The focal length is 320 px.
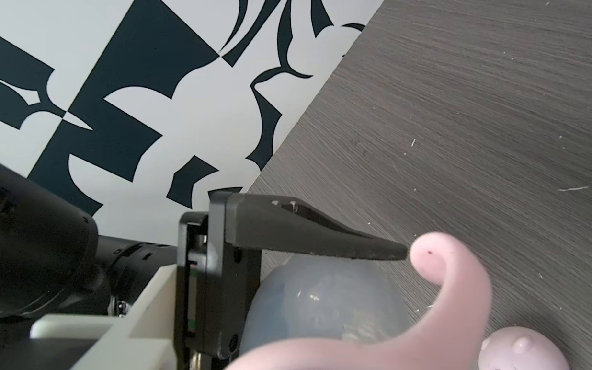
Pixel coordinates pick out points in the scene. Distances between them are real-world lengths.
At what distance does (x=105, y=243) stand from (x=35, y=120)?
1.411 ft

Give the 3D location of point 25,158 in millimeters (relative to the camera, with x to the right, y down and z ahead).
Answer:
(-407, -33, 527)

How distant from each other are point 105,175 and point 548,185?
2.125 feet

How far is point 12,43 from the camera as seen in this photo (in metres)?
0.47

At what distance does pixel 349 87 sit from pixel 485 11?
220mm

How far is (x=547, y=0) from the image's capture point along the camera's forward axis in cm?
39.3

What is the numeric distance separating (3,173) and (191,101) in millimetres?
474

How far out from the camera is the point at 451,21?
481mm

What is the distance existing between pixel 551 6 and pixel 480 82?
10.9 centimetres

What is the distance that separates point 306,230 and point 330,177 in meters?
0.38

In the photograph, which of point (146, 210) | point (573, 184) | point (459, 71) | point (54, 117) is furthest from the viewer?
point (146, 210)

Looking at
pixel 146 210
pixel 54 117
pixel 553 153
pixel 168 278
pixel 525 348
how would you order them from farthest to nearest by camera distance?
pixel 146 210 → pixel 54 117 → pixel 553 153 → pixel 525 348 → pixel 168 278

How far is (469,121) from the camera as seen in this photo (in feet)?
1.30

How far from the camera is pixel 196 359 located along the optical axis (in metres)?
0.15

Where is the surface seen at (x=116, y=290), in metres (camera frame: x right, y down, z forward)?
(-0.095, 0.054, 0.176)

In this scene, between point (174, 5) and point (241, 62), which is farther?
point (241, 62)

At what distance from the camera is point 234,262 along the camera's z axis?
15.0 centimetres

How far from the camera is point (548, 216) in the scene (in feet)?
0.97

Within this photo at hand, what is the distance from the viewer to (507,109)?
36.9 cm

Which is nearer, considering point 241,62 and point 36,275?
point 36,275

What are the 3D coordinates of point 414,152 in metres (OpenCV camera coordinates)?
(0.162, -0.040, 0.432)

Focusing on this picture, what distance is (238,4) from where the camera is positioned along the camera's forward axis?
0.57 meters
